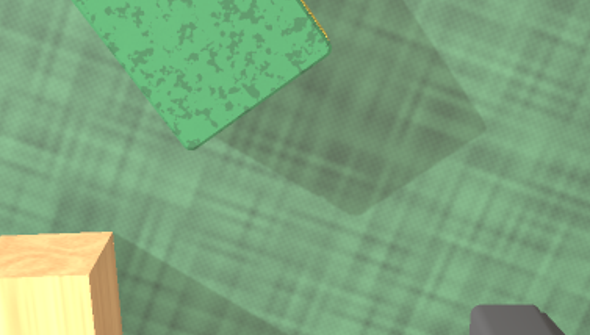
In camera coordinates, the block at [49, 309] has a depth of 27.8 cm.
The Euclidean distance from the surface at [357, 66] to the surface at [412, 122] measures 2.8 cm.
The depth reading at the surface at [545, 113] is 30.5 cm.
